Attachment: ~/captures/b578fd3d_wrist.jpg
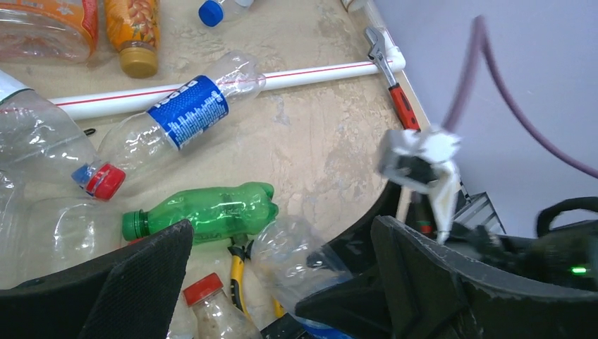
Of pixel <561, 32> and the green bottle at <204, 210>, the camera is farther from pixel <561, 32>.
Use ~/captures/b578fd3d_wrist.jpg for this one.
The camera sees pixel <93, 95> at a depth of 33.0cm.
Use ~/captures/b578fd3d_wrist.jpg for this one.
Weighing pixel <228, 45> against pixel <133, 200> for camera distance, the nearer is pixel <133, 200>.
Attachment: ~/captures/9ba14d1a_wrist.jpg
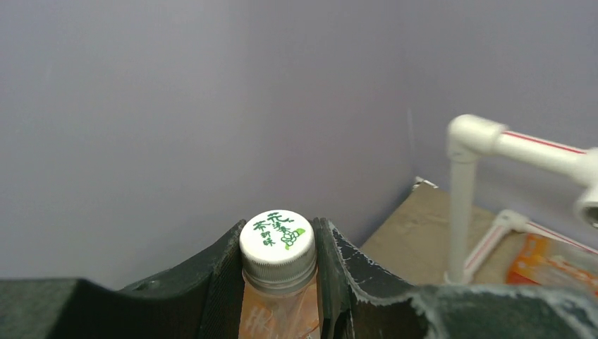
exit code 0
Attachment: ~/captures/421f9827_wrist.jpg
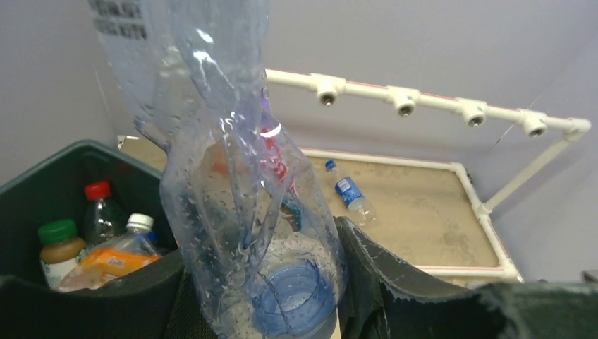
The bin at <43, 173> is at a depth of 37.7cm.
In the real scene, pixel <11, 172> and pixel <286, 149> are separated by 63.4cm, point to point.
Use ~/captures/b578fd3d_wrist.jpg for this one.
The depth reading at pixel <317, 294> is 24.9cm.
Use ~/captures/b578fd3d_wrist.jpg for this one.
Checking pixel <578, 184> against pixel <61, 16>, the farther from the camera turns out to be pixel <578, 184>.
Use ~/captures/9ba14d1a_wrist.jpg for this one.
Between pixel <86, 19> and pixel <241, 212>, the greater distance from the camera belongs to pixel <241, 212>.
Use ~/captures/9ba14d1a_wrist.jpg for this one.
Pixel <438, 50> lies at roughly 50.5cm from the camera.
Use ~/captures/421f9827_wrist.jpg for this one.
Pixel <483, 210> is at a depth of 91.9cm.
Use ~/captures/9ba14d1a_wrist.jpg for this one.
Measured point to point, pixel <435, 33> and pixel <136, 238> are 54.4cm apart.
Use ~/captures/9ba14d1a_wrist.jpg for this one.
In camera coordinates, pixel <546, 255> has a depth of 48.7cm.
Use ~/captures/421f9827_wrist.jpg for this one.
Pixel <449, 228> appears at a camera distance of 89.5cm.
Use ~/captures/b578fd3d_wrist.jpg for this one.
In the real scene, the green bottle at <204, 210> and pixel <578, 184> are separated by 63.4cm, point to point.
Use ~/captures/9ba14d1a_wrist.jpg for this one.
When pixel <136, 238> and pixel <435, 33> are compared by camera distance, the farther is pixel <435, 33>.
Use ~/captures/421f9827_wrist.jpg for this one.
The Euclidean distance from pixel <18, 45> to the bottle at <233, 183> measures 64.0cm.
